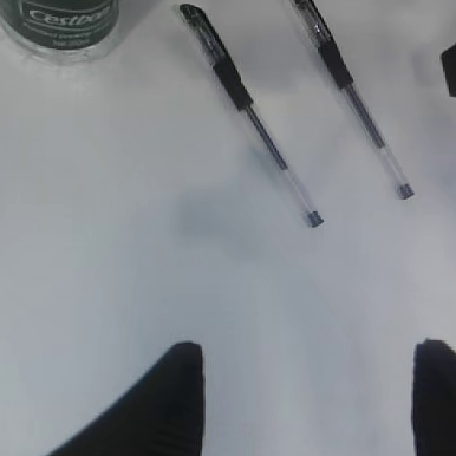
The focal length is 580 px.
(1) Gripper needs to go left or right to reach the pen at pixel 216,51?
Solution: Left.
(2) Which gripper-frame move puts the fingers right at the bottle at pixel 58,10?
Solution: Left by 10.8 centimeters, up by 7.1 centimeters, forward by 17.0 centimeters.
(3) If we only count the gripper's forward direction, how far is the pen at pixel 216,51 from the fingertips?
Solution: 25.7 centimeters.
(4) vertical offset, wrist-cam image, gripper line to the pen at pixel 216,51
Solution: Up by 4.8 centimeters.
